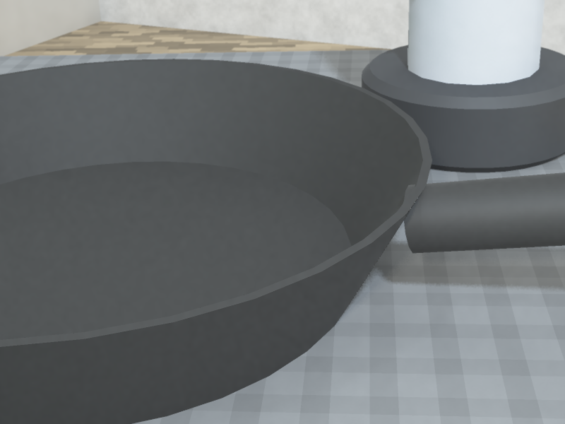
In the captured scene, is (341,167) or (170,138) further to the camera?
(170,138)

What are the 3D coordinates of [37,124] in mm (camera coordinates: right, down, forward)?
(-112, -40, 408)

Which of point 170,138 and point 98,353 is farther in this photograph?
point 170,138

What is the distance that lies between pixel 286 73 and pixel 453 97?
0.242ft

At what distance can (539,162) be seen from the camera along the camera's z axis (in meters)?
0.40

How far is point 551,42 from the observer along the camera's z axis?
2.99 meters

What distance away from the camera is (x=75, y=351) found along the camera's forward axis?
210mm

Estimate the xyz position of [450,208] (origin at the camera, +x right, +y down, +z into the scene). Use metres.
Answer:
(0.050, -0.001, 0.267)

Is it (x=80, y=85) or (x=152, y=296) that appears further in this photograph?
(x=80, y=85)

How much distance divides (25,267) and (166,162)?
105 millimetres

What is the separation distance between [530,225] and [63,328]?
0.15 m

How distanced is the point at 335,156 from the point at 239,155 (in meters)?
0.06

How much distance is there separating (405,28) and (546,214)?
3.06 m

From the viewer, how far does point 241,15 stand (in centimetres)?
352.4

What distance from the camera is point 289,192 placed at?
14.78 inches

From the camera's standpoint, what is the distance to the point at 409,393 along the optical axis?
255 mm

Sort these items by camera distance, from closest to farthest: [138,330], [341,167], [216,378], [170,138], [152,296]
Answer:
[138,330] → [216,378] → [152,296] → [341,167] → [170,138]

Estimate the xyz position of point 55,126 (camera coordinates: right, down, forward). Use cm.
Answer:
(-10.5, -3.9, 41.0)

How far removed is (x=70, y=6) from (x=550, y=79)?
352.5cm

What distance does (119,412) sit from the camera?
240 millimetres

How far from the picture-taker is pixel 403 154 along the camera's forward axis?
1.047 ft

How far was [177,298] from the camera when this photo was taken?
0.30 metres

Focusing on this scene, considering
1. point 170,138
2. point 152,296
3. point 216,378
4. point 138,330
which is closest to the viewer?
point 138,330
